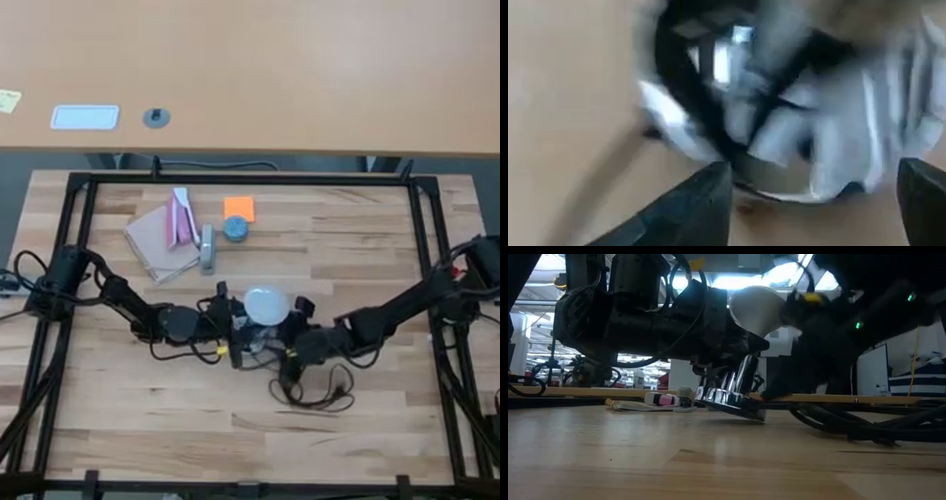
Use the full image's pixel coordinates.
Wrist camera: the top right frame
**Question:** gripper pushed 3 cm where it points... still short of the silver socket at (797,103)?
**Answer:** no

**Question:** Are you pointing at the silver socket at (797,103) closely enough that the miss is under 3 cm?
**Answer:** yes

